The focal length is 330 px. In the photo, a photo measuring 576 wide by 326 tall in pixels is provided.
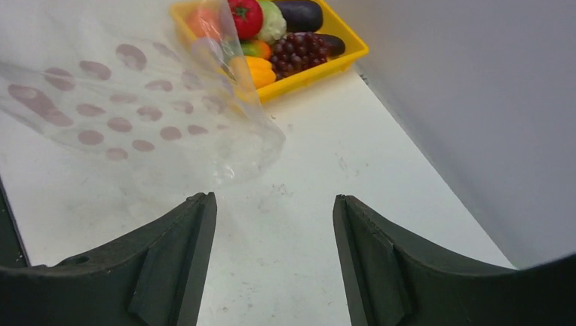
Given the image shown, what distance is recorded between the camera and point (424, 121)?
2.417 feet

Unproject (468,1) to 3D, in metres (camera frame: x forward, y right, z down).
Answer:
(0.579, 0.321, -0.288)

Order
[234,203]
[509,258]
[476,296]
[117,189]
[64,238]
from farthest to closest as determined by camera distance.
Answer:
[509,258] → [234,203] → [117,189] → [64,238] → [476,296]

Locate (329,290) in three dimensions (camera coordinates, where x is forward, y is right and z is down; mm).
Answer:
(497, 63, 192)

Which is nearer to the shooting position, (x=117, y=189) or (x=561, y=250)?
(x=117, y=189)

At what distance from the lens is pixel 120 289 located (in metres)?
0.060

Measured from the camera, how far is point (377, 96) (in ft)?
2.597

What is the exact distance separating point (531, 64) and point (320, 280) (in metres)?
0.492

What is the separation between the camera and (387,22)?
28.32 inches

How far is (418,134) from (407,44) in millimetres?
200

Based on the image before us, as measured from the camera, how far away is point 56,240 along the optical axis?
40.3 cm

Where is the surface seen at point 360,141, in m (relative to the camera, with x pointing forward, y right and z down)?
(0.676, 0.148, -0.044)

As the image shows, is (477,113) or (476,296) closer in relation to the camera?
(476,296)

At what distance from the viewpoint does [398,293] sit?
0.234ft

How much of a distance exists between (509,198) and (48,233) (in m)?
0.781

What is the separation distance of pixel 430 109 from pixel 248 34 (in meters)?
0.419

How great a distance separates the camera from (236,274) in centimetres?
46.1

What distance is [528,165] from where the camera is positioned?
0.600 metres

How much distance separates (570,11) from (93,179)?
28.88 inches

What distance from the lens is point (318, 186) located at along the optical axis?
58.5 centimetres

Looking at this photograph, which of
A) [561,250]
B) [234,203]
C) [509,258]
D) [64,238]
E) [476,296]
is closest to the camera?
[476,296]

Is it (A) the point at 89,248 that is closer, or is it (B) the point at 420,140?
(A) the point at 89,248

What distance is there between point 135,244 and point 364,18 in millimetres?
797
